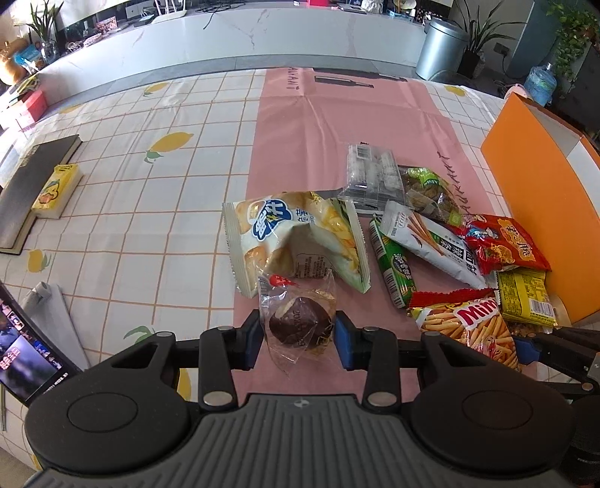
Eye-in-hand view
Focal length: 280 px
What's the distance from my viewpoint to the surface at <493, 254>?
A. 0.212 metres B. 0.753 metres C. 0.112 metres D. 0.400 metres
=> A. 0.212 metres
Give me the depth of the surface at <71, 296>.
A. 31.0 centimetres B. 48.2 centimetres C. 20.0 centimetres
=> C. 20.0 centimetres
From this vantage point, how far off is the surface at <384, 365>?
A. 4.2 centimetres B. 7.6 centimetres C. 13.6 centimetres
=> B. 7.6 centimetres
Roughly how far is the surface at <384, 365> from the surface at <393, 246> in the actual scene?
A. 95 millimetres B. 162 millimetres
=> B. 162 millimetres
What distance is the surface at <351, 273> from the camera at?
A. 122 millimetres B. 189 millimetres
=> B. 189 millimetres
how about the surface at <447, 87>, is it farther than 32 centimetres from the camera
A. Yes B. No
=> A. Yes
